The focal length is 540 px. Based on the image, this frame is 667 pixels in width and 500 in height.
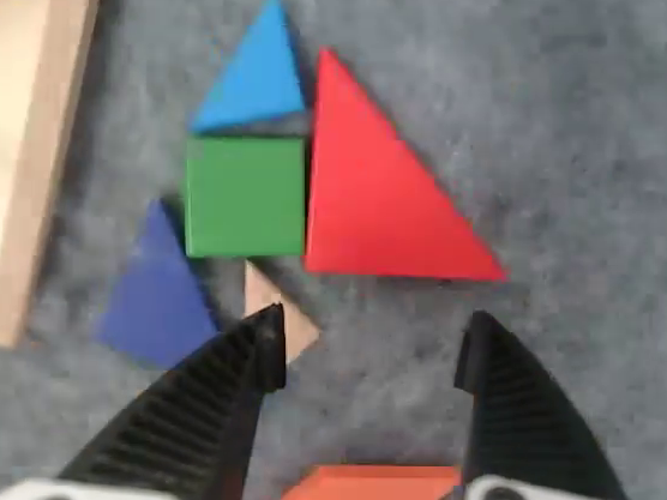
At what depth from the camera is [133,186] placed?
0.158m

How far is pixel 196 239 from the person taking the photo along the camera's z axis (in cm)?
15.7

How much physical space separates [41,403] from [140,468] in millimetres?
107

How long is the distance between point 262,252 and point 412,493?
3.86 inches

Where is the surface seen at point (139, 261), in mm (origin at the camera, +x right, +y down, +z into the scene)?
(-56, 3, 155)

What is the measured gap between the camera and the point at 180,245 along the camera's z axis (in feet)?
0.522

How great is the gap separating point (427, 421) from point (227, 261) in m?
0.090

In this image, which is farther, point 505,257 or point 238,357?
point 505,257

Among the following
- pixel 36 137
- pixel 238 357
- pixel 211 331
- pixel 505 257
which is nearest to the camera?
pixel 238 357

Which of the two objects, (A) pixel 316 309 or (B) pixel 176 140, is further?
(A) pixel 316 309

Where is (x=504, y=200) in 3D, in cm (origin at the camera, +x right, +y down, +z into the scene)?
(5.6, -1.6, 18.2)

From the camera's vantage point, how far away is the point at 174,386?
0.314ft

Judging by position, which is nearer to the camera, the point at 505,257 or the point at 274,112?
the point at 274,112

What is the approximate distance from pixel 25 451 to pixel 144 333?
0.183 feet

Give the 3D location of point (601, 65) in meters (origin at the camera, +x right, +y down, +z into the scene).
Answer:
(0.087, -0.060, 0.179)

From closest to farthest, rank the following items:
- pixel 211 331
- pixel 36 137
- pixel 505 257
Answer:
pixel 36 137
pixel 211 331
pixel 505 257

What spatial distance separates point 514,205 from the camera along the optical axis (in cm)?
18.3

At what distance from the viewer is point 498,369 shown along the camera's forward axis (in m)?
0.108

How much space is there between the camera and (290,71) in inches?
5.98

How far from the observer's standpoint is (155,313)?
15.9 cm

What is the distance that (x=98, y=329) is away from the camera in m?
0.156

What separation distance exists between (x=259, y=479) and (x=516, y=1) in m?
0.175

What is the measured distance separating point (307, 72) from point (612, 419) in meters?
0.166
